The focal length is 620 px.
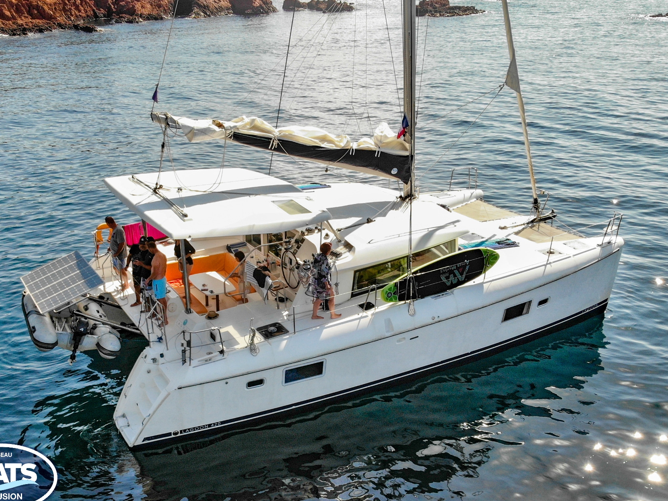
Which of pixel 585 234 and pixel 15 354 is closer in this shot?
pixel 15 354

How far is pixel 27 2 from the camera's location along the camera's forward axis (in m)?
68.3

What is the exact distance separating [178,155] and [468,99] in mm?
16786

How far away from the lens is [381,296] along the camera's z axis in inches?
457

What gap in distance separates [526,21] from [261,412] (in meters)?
68.2

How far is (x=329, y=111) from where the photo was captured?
106 ft

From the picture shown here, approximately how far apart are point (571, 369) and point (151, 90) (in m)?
32.4

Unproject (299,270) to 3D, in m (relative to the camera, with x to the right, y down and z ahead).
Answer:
(-0.63, 0.37, 11.32)

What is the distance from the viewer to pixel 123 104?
115 ft

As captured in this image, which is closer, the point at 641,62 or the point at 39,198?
the point at 39,198

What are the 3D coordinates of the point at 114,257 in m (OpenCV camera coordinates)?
(-4.49, 0.15, 12.50)

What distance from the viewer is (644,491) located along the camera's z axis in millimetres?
10089

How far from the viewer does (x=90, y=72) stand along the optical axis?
4414 cm

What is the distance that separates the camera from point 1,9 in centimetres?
6469

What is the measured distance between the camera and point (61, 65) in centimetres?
4697

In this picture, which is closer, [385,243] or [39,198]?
[385,243]

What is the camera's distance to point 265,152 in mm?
28043

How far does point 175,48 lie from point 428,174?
39.6 m

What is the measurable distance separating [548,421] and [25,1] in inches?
2969

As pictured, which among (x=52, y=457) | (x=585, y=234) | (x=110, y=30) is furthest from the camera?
(x=110, y=30)

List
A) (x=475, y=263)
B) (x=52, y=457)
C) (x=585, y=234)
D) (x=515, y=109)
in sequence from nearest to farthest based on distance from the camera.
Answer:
(x=52, y=457) < (x=475, y=263) < (x=585, y=234) < (x=515, y=109)

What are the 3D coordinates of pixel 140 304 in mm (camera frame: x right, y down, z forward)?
(-3802, 1059, 12022)

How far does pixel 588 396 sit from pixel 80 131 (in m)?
26.0
